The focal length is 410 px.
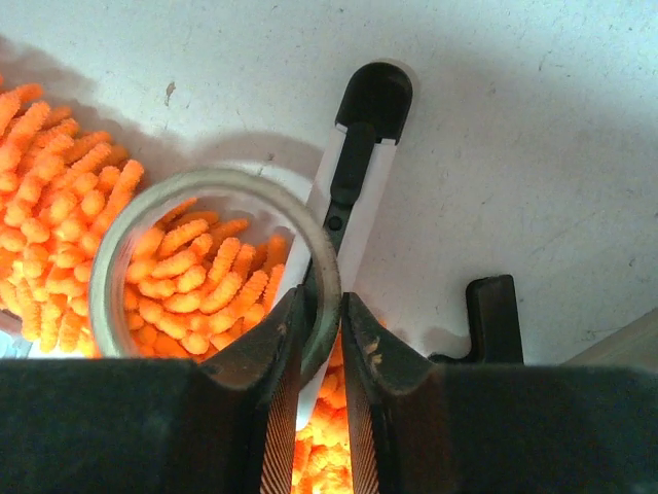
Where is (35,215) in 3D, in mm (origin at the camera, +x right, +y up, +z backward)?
(-115, 14, -158)

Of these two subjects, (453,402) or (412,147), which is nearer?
(453,402)

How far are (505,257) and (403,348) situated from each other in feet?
0.350

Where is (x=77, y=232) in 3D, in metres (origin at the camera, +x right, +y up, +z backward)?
(-0.095, 0.007, -0.153)

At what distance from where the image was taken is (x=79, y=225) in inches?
6.05

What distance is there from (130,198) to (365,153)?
95 mm

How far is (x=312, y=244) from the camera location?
0.146 m

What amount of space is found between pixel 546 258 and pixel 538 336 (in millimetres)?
35

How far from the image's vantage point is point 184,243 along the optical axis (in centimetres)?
16.4

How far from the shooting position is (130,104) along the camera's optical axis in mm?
188

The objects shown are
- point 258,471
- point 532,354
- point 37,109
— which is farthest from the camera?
point 532,354

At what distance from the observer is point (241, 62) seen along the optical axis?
18.1 cm

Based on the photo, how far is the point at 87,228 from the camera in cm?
15.7

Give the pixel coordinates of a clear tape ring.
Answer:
(206, 180)

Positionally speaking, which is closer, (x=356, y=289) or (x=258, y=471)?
(x=258, y=471)

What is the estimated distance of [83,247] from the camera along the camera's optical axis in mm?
155

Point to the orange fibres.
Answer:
(62, 206)

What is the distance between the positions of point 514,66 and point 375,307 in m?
0.119

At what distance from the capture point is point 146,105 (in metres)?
0.187
